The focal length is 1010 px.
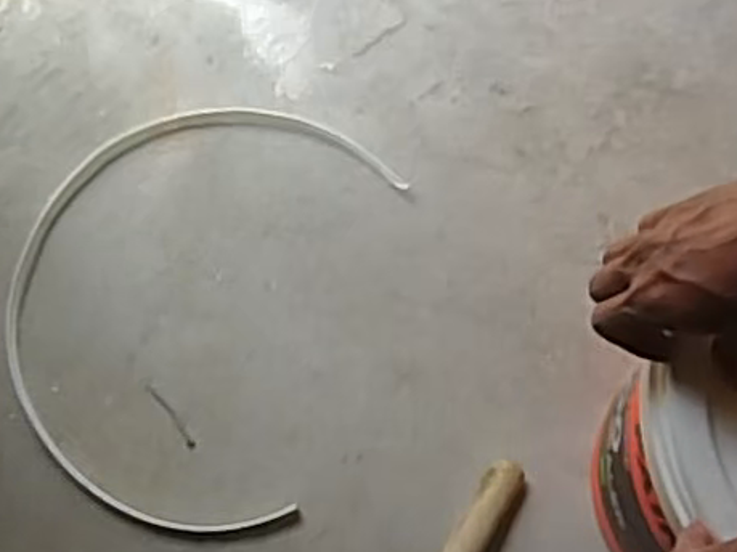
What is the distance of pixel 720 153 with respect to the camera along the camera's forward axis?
1019 millimetres

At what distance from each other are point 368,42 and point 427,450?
42.8 cm

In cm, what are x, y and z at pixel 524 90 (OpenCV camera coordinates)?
(15.8, -18.7, 105.2)

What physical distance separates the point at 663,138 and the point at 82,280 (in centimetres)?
59.1

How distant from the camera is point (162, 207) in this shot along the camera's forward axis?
3.336ft

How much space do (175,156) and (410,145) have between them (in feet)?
0.77

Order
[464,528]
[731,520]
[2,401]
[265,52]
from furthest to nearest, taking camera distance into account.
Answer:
1. [265,52]
2. [2,401]
3. [464,528]
4. [731,520]

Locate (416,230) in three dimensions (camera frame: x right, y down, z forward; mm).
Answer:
(47, -44, 1010)

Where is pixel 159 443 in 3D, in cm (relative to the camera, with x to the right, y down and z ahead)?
(-19.7, 15.9, 94.6)

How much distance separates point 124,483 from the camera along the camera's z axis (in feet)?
3.06

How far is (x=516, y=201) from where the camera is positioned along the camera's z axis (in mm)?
1015

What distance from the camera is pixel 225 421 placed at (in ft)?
3.13

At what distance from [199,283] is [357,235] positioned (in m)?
0.16

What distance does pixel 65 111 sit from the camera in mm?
1063

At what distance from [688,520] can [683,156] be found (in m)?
0.55

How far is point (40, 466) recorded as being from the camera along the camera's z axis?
0.94m

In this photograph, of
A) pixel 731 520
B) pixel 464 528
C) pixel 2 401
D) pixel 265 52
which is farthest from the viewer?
pixel 265 52

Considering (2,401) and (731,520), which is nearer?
(731,520)

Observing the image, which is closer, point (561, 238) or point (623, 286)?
point (623, 286)

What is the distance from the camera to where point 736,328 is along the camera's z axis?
51.1cm

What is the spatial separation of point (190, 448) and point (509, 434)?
0.996ft

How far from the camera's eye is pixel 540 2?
108.2 cm

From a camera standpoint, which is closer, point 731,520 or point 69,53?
point 731,520
